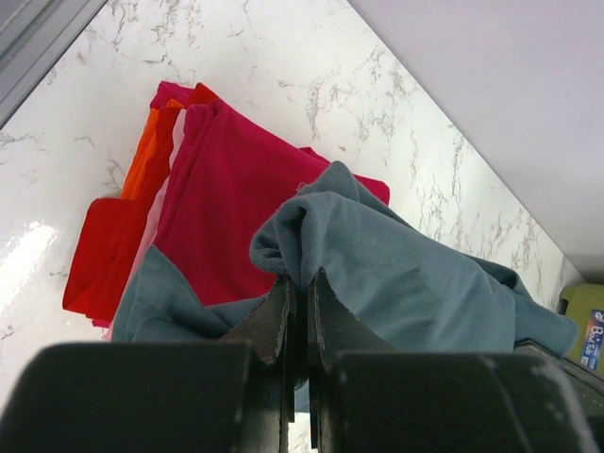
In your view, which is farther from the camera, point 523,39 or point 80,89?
point 523,39

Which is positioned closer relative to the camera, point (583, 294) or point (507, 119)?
point (507, 119)

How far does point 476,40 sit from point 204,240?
41.3 cm

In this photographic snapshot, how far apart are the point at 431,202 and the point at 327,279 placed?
0.49m

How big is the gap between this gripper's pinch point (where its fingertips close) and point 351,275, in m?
0.03

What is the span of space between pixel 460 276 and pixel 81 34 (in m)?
0.37

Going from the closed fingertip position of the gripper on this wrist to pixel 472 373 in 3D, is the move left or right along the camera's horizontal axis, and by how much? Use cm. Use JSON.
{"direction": "right", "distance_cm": 1.6}

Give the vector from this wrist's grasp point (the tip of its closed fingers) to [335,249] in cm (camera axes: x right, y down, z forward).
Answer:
(1.3, -1.0, 0.4)

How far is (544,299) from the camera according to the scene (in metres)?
0.76

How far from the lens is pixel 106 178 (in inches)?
13.40

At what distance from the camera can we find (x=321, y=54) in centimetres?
46.3

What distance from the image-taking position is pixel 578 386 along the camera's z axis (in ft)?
0.75

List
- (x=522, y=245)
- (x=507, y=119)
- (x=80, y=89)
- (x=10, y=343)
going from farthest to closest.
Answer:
(x=522, y=245), (x=507, y=119), (x=80, y=89), (x=10, y=343)

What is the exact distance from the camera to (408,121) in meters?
0.55

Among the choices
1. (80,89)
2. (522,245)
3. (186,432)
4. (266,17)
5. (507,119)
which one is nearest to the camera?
(186,432)

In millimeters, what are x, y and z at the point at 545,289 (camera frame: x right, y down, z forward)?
(495, 128, 763)

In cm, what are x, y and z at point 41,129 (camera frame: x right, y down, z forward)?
(-22.8, -8.4, 31.4)

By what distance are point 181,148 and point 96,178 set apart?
4.27 inches

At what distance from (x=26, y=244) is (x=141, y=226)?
0.328 ft

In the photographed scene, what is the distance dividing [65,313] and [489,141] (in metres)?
0.62

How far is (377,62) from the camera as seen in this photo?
1.679ft

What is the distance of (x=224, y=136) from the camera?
29.2 cm

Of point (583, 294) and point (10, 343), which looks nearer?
point (10, 343)

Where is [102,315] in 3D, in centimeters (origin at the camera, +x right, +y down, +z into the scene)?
(-17.1, 7.3, 30.6)

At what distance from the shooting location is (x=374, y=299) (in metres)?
0.17

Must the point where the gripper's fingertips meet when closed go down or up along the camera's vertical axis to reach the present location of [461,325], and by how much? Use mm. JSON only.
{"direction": "down", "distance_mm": 34}

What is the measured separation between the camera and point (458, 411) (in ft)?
0.10
